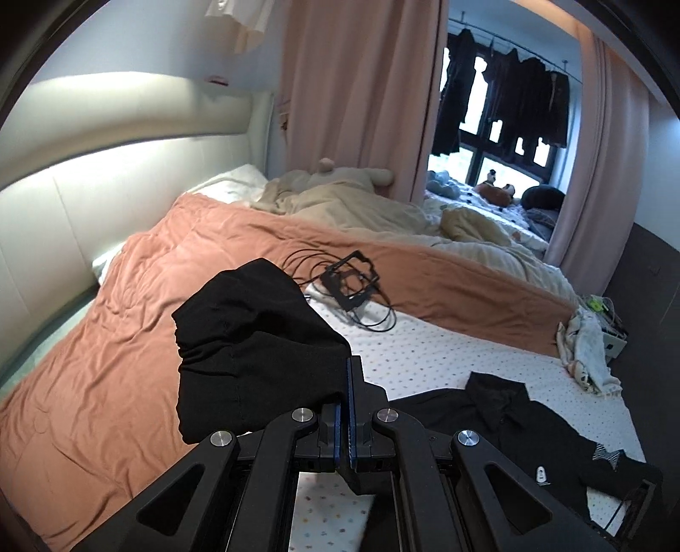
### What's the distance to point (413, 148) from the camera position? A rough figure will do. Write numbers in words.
One hundred fifteen centimetres

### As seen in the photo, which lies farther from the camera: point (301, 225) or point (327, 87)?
Point (327, 87)

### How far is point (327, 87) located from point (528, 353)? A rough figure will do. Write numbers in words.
One hundred forty-eight centimetres

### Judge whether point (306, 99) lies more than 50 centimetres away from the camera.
Yes

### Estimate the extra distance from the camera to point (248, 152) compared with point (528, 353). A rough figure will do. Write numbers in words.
Fifty-four centimetres

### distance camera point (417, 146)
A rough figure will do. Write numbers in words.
One hundred thirteen centimetres

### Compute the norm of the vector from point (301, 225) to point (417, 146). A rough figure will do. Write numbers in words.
Eighty-four centimetres

